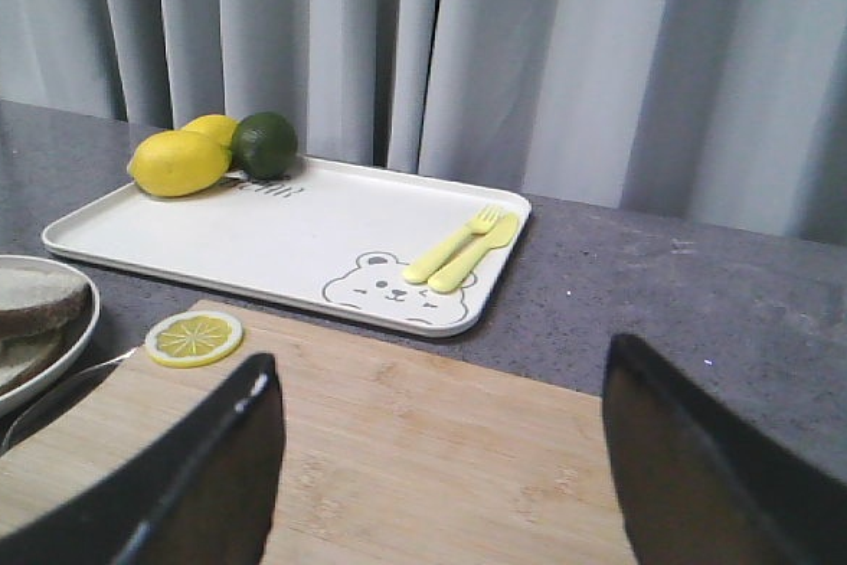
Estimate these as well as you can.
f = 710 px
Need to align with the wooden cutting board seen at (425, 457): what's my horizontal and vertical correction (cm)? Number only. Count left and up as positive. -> (+1.0, -18.8)
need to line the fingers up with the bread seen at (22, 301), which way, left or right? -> left
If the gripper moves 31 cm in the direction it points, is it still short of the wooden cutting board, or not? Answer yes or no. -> No
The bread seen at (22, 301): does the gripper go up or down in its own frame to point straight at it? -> down
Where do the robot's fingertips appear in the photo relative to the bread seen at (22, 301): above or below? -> Below
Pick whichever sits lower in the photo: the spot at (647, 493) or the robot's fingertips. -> The spot at (647, 493)
